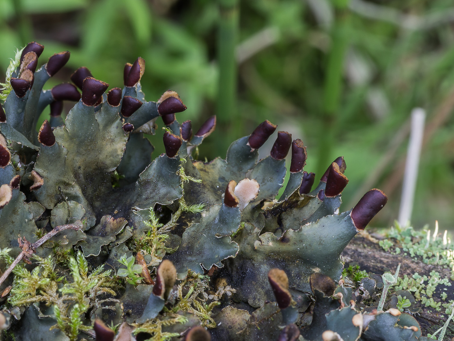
Operator: Distance of the bamboo-like green stem located at [332, 91] from the lens, in inches?
Robot: 12.3 inches
Operator: I'm trying to tell which is farther from the camera, the white stick or the small green plant located at [387, 285].
Robot: the white stick
Operator: Okay, and how long is the small green plant located at [387, 285], in inches?
Robot: 0.5 inches
Operator: Along its longest axis, how long is the white stick, in inches?
Robot: 1.9 inches
Operator: will need to grip the bamboo-like green stem located at [332, 91], how wide is it
Report lengths in inches.
Robot: 0.3 inches
